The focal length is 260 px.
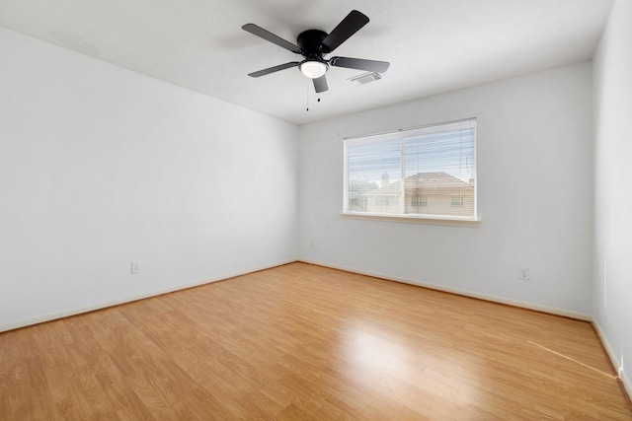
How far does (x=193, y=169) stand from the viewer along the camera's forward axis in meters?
3.50

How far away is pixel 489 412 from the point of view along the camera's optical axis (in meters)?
1.42

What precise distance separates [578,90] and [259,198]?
4043mm

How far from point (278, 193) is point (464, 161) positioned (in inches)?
114

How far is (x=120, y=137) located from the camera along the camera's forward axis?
2.87 meters

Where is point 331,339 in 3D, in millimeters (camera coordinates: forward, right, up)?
(2176, 126, -1066)

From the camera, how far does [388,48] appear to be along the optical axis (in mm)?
2406

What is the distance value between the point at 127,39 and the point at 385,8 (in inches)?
87.3

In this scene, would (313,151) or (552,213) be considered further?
(313,151)

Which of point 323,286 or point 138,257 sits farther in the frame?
point 323,286

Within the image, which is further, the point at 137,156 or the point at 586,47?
the point at 137,156

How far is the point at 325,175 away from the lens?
466 centimetres

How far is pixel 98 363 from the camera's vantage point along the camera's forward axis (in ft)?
6.05

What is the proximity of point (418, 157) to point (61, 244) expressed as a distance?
4146 millimetres

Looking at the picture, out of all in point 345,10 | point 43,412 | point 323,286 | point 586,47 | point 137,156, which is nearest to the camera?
point 43,412

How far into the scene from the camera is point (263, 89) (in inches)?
131

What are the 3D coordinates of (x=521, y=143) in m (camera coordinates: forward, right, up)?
(2.86, 2.23, 0.73)

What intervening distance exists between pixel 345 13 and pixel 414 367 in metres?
2.57

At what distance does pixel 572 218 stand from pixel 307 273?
128 inches

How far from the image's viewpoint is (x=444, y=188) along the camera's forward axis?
11.3 ft

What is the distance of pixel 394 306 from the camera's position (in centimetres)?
289

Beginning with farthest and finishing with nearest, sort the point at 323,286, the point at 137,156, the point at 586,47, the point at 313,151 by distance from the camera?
the point at 313,151 → the point at 323,286 → the point at 137,156 → the point at 586,47

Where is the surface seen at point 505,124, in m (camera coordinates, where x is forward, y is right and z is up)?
(2.96, 2.12, 0.96)
